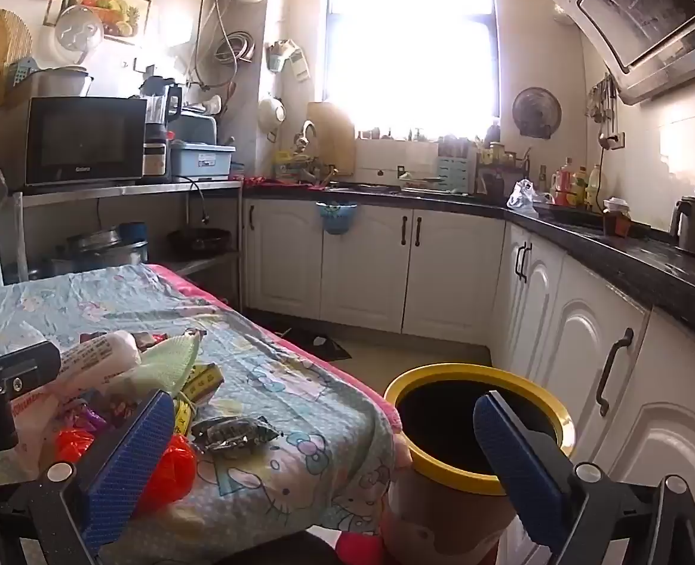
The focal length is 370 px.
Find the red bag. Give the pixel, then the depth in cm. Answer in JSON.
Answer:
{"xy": [177, 468], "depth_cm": 20.2}

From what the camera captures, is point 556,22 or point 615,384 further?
point 556,22

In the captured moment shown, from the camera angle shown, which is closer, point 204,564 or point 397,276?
point 204,564

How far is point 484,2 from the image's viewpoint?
1.743 meters

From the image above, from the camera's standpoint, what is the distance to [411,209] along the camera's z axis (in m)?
1.570

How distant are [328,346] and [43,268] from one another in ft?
4.251

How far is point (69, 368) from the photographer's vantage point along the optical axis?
229 mm

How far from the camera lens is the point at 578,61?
158.8 cm

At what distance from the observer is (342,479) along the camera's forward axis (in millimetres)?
303

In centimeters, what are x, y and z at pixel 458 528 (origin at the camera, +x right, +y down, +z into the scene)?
(14.3, 30.2, 36.4)

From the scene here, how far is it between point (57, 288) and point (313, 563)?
2.409 feet

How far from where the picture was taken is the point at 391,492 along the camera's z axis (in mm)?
435

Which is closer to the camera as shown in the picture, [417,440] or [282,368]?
[282,368]

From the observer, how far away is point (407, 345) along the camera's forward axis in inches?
68.61

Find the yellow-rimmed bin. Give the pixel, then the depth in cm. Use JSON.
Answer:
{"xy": [448, 474], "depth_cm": 33.0}

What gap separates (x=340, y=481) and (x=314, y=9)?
2623 mm

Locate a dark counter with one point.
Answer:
(657,265)

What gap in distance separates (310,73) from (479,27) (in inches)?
45.21

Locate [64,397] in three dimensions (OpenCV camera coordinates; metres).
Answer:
(-0.233, 0.094, 0.225)

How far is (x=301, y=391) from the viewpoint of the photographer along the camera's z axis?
390mm
